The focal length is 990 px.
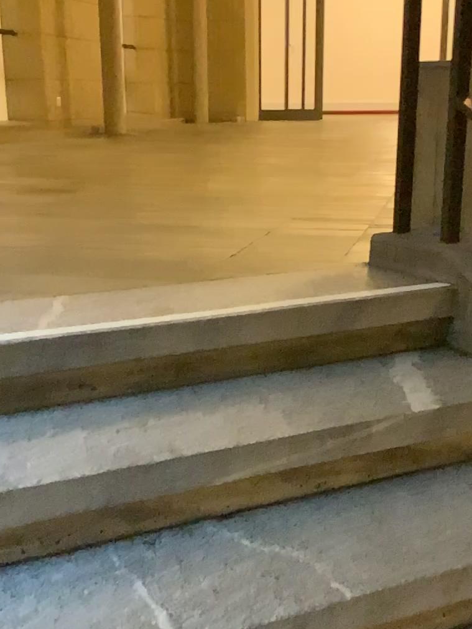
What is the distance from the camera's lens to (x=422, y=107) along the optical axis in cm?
268

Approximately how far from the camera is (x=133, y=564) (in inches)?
63.3

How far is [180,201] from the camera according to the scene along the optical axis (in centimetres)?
374

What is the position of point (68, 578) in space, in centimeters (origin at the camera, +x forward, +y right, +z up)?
(156, -27, -42)

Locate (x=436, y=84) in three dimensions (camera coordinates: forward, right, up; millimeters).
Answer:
(2625, 523, 597)

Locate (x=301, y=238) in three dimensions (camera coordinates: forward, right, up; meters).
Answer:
(2.98, 0.20, 0.23)

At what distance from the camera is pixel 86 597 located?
1505mm

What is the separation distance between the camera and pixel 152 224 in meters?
3.24

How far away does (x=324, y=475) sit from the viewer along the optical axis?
1.87 m

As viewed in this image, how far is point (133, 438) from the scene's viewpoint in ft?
5.75

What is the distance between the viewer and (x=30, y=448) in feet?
5.60

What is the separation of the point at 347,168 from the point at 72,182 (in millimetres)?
1194

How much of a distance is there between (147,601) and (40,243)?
162 cm

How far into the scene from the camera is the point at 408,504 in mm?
1845
